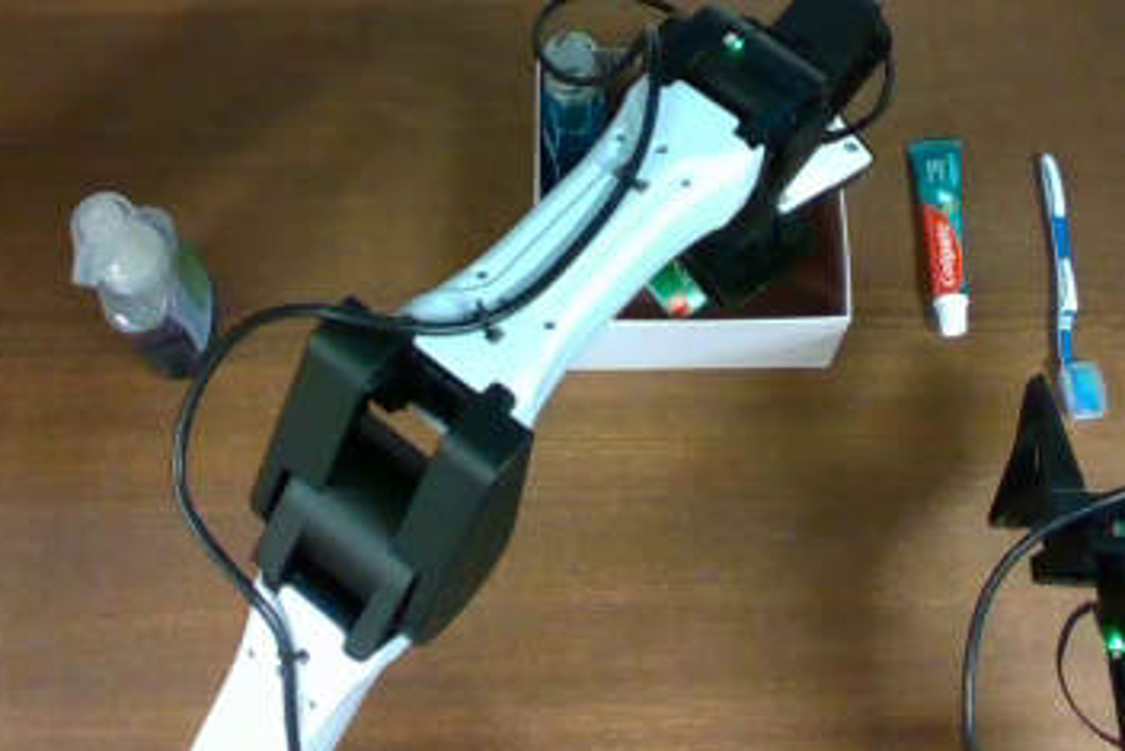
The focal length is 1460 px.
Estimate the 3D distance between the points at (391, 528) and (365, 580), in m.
0.02
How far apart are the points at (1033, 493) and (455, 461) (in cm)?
32.9
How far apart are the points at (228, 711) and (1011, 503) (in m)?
0.39
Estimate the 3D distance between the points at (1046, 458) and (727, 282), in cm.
19.3
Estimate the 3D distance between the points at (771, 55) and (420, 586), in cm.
27.2
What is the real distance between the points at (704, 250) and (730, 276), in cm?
2.0
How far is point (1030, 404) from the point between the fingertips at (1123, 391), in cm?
5.5
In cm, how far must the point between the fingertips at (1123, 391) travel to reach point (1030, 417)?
5.7
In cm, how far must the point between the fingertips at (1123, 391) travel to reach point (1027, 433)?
6.2
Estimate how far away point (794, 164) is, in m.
0.65
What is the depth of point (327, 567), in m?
0.58
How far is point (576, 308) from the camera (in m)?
0.56
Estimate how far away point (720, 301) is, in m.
0.82
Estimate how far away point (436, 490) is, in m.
0.53
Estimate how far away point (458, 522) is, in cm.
53.1
